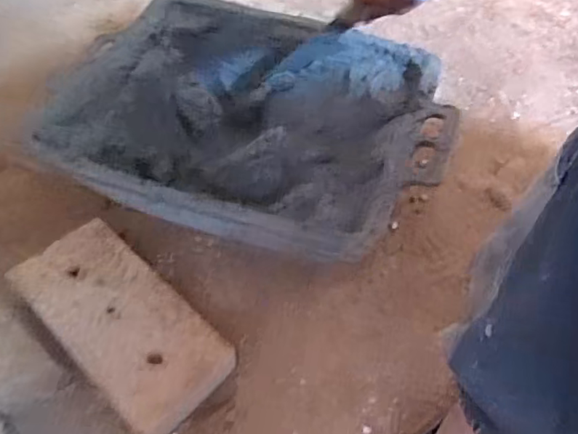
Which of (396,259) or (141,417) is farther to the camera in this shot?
(396,259)

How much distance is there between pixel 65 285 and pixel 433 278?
0.403 meters

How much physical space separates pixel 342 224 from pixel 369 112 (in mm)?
210

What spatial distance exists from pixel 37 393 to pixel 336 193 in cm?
34.2

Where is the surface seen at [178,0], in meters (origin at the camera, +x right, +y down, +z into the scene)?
(-0.162, -0.321, 0.774)

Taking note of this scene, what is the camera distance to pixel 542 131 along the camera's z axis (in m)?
0.773

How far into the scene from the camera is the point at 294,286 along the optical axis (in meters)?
0.627

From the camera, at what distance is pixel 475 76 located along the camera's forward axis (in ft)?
2.768

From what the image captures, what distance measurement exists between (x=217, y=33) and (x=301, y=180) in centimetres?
30.2

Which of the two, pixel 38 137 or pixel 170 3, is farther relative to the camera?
pixel 170 3

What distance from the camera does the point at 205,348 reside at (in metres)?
0.540

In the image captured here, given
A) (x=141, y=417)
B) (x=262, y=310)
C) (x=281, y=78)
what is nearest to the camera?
(x=141, y=417)

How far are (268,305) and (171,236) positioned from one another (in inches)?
5.96

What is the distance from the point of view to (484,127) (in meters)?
0.769

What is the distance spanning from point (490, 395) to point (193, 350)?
0.289 m

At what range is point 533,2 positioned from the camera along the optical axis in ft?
3.292

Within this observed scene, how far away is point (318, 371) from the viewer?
22.23 inches

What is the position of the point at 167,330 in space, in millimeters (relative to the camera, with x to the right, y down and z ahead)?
(-117, 109, 547)

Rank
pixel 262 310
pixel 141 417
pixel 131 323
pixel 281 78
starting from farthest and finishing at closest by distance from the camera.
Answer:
pixel 281 78 → pixel 262 310 → pixel 131 323 → pixel 141 417

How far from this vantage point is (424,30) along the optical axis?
0.950 meters

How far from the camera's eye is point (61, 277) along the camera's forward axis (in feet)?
1.906

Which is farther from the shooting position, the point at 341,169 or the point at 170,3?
the point at 170,3

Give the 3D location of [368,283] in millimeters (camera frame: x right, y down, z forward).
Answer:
(93, 76, 622)
